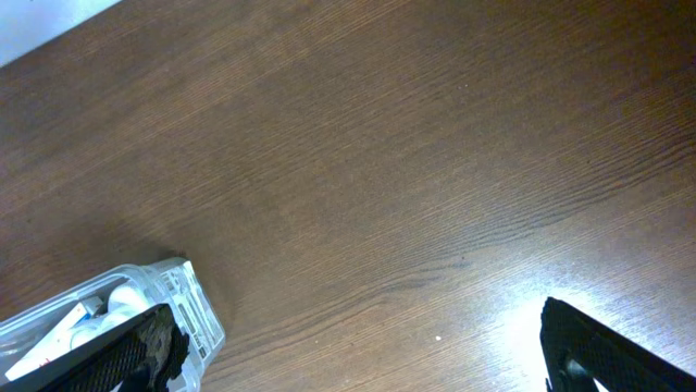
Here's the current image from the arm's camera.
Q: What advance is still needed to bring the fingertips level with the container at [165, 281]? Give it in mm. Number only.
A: 191
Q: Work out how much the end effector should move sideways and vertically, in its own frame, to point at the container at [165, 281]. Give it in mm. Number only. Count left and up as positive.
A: (168, -138)
